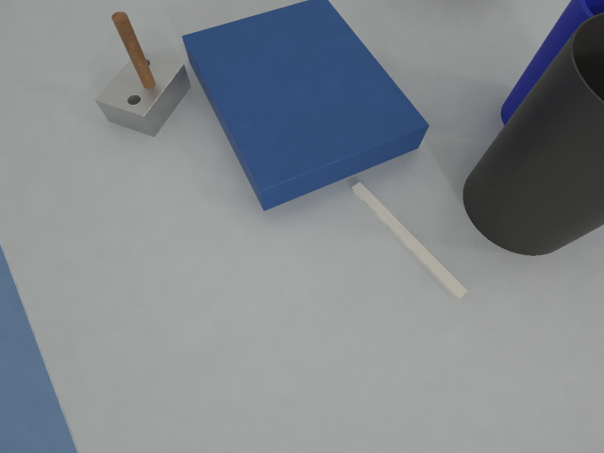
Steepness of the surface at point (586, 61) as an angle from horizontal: 90°
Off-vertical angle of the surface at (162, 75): 90°
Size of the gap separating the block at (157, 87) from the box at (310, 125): 0.8 cm
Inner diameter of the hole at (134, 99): 1.0 cm
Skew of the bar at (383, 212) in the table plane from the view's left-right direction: 52°
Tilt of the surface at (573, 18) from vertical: 1°
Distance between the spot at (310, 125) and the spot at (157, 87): 12.7 cm
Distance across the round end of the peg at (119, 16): 1.0 cm
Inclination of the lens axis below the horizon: 64°
